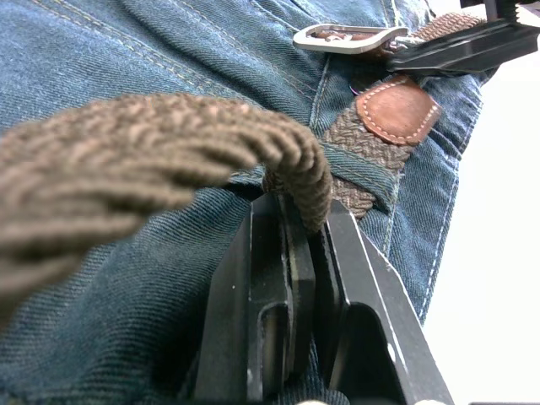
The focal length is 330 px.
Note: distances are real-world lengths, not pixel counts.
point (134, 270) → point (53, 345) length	2.2 cm
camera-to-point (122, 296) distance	7.6 cm
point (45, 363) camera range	6.8 cm
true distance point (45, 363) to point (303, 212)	6.2 cm
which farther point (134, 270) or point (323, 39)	point (323, 39)
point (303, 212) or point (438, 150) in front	point (303, 212)
